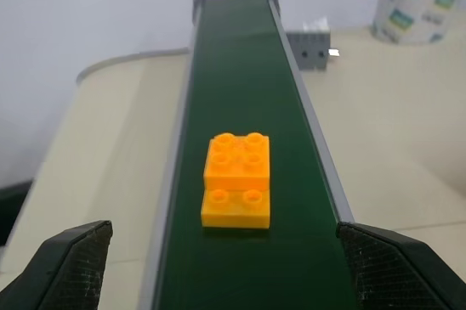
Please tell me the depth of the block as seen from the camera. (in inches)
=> 5.7 in.
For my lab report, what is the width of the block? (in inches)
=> 1.1 in.
